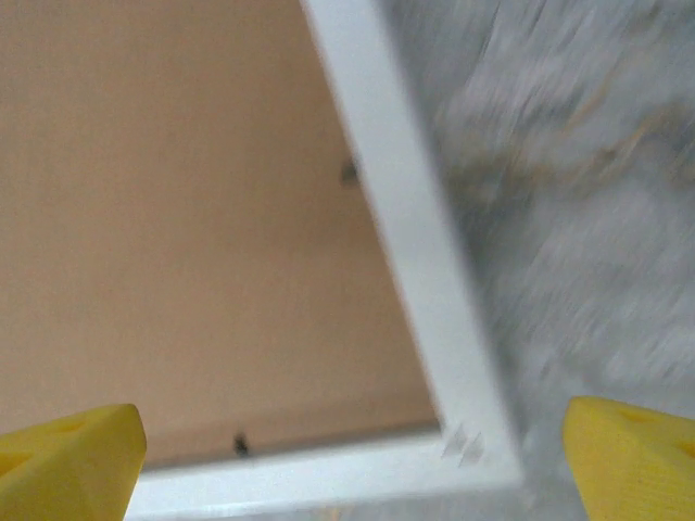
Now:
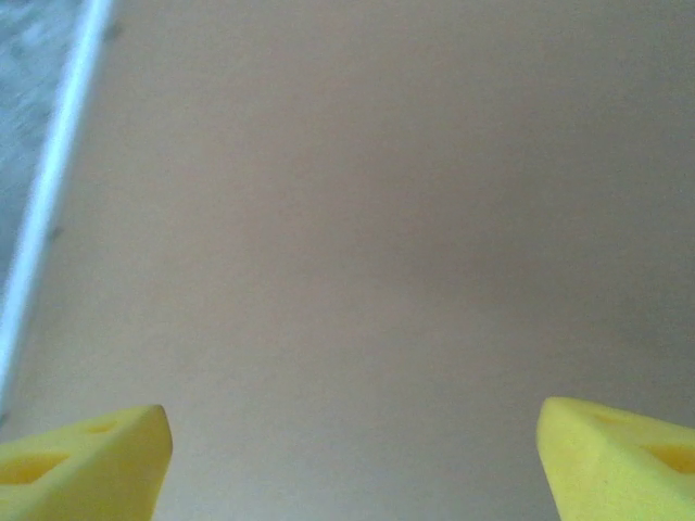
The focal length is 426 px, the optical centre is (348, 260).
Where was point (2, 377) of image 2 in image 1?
out of view
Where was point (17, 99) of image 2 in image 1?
out of view
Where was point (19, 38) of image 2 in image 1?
out of view
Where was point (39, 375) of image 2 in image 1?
out of view
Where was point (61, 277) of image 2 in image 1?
out of view
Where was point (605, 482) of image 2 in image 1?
on the gripper
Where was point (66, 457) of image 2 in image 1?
on the gripper
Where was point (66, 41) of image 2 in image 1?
out of view
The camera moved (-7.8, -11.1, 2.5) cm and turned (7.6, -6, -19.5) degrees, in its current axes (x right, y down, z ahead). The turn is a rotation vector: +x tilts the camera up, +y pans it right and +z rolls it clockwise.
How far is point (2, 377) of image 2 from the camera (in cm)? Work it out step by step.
Same point in image 1: out of view, so can't triangulate
Depth ≈ 25.3 cm
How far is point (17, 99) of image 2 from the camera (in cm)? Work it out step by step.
Same point in image 1: out of view, so can't triangulate
Depth ≈ 27.9 cm
